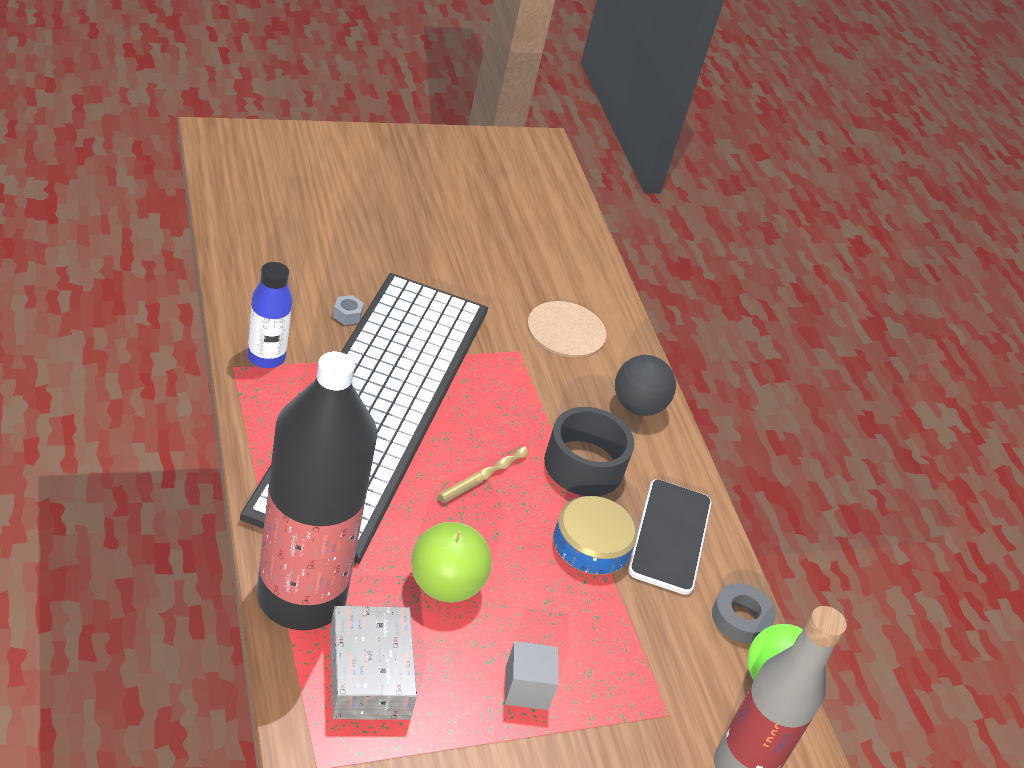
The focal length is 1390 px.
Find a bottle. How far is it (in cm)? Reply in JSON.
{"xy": [782, 698], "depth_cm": 120.0}
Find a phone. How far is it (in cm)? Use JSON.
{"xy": [670, 537], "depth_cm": 149.7}
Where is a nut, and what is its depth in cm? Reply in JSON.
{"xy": [345, 307], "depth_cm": 166.9}
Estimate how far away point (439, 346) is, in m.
1.633
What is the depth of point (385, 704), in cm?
125.7
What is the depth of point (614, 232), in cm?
323.3
